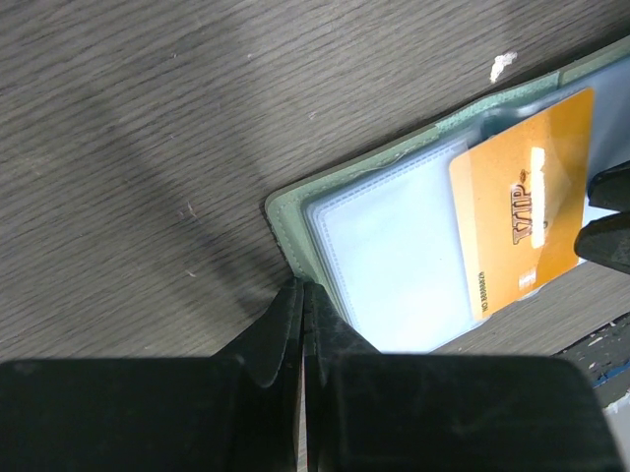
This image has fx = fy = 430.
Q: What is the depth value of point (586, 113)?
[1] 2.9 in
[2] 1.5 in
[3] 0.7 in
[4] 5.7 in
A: [4]
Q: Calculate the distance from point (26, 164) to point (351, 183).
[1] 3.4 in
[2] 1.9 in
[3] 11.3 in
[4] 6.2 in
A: [1]
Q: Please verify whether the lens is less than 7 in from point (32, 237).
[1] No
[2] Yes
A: [2]
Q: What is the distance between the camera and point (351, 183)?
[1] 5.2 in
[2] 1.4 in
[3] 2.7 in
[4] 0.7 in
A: [1]
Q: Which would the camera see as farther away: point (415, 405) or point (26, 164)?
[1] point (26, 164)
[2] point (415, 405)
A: [1]
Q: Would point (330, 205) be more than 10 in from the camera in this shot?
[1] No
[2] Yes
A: [1]
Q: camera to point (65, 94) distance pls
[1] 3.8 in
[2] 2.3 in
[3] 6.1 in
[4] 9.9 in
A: [1]
